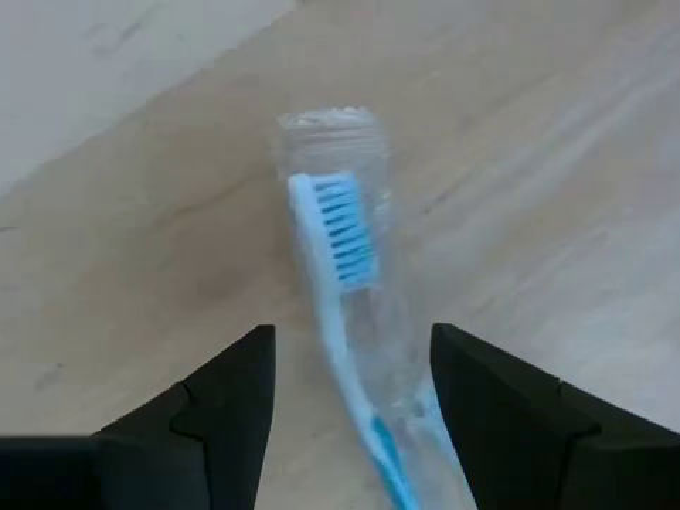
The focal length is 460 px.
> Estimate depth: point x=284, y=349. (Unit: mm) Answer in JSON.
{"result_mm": 125}
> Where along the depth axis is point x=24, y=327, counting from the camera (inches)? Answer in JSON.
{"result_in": 4.1}
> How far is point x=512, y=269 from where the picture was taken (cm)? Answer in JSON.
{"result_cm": 14.1}
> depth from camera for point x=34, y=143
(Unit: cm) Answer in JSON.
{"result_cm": 9.6}
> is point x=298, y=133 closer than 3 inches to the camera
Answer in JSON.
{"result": false}
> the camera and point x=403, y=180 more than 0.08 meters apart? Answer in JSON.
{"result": true}
